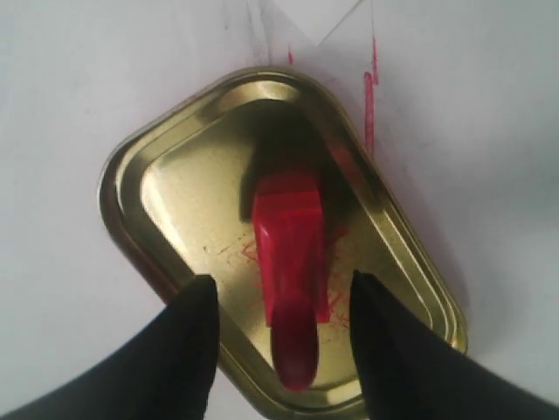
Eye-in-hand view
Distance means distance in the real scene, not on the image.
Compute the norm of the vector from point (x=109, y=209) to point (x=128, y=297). That's roughly 36 mm.
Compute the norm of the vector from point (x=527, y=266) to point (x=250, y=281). That's roughly 97 mm.
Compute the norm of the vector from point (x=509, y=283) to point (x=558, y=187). That's roughly 37 mm.
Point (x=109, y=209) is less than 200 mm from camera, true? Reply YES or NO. YES.
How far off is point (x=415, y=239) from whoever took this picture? 147 mm or so.
